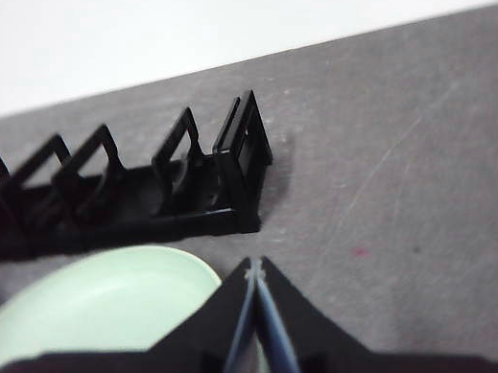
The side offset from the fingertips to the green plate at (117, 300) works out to ten centimetres left.
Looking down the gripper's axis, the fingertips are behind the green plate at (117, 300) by sixteen centimetres.
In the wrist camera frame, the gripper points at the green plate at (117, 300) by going down.
